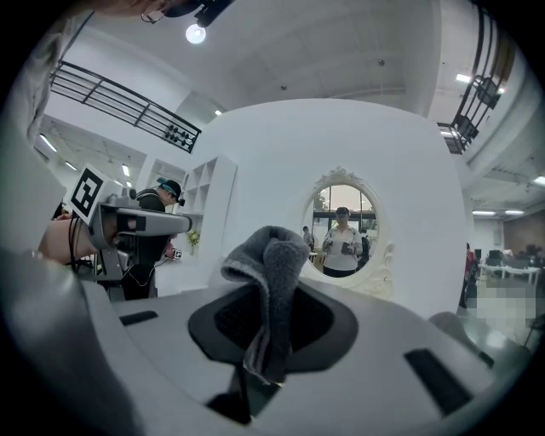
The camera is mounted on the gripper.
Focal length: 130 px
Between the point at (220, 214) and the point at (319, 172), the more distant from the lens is the point at (220, 214).
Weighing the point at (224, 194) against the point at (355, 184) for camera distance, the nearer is the point at (355, 184).
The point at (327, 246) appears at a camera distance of 74 cm.
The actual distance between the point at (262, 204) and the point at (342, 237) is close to 66 cm.
